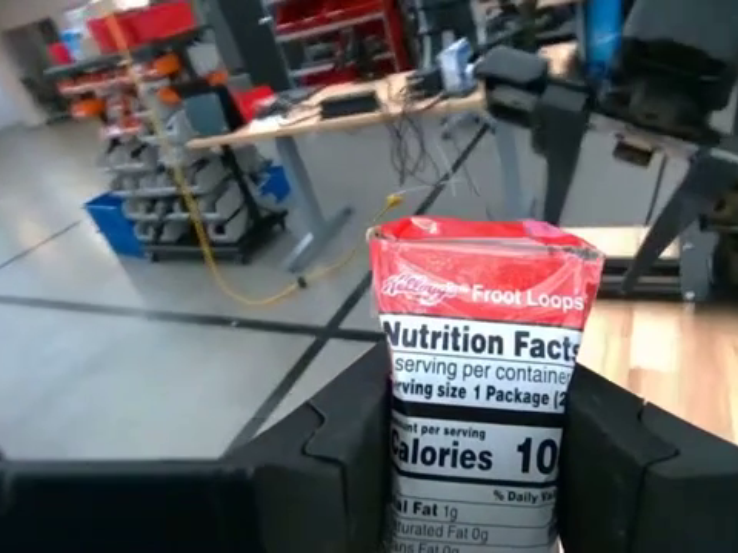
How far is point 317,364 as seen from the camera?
2083 mm

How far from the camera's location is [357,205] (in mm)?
3373

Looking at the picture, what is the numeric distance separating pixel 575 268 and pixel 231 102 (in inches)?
104.04

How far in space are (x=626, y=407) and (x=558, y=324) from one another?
0.053 feet

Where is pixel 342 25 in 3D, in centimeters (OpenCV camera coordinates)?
(-23.2, -227.1, 454.0)

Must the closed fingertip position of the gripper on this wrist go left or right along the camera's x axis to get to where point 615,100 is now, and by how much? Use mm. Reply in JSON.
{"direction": "right", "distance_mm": 106}

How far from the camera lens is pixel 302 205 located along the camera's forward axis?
301.8 cm

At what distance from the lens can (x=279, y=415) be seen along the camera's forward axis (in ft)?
6.195

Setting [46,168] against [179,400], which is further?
[46,168]

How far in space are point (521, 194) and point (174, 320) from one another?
1979 millimetres

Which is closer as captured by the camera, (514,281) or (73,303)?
(514,281)

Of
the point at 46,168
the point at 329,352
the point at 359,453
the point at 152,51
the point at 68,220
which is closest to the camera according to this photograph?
the point at 359,453

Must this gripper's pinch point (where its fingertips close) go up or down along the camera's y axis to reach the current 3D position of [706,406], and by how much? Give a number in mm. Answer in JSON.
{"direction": "down", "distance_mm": 106}

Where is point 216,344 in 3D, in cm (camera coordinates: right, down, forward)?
(-71.8, 32.5, 243.6)

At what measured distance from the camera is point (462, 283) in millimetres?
81

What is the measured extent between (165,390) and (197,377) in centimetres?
14.2

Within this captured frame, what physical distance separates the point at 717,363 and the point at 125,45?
8.935ft

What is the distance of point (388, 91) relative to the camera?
2217 mm

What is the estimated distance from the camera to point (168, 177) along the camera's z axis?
2957mm

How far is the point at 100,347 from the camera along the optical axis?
2.714 meters

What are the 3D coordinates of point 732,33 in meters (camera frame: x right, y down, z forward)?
(0.147, -0.099, 0.187)

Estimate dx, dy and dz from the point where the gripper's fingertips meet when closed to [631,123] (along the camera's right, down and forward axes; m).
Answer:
(0.116, -0.100, 0.138)

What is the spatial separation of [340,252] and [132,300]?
1293 millimetres

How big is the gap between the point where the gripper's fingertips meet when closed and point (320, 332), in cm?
218.9

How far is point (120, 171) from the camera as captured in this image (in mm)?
3118

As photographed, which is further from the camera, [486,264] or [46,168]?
[46,168]

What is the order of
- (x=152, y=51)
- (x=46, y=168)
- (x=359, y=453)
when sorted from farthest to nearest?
(x=46, y=168) > (x=152, y=51) > (x=359, y=453)
